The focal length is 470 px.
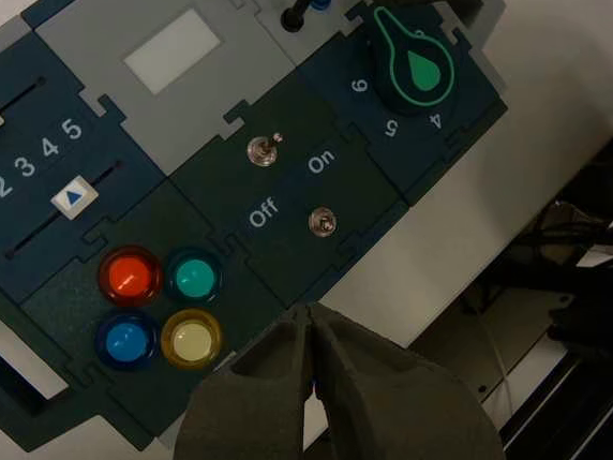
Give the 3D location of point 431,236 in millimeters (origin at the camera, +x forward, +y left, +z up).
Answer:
(309, -81, -4)

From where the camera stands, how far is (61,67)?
0.767 ft

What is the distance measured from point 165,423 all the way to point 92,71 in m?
0.19

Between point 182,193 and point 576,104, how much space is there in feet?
0.94

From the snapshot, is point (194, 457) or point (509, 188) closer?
point (194, 457)

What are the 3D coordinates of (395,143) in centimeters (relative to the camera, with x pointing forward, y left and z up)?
(29.1, -5.5, 5.4)

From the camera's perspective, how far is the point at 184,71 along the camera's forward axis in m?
0.25

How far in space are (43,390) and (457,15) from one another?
0.34 meters

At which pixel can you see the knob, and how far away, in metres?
[416,68], 0.273 metres

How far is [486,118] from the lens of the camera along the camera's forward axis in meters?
0.31

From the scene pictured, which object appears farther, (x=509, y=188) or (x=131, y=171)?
(x=509, y=188)

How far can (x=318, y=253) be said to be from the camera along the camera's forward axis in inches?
10.80

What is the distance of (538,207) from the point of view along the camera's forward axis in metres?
0.34

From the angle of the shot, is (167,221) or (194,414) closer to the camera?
(194,414)

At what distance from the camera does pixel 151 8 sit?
0.25 meters

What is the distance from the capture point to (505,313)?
57.9 cm

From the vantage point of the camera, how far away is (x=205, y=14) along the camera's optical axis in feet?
0.85

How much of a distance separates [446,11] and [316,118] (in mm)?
116
